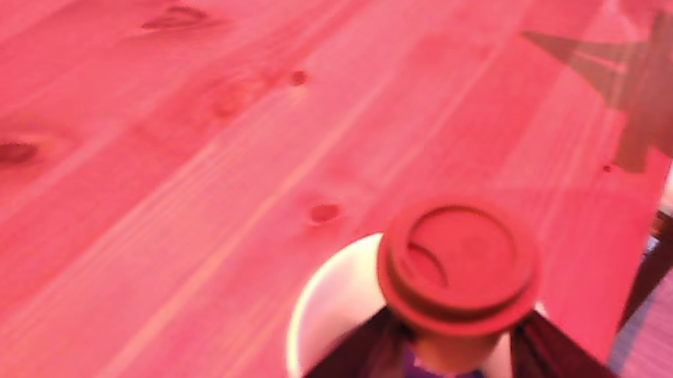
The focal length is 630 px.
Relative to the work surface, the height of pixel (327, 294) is 7.3 cm.
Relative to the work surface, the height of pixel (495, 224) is 16.0 cm.
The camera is 25.5 cm above the work surface.
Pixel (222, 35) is 0.0 cm above the work surface.
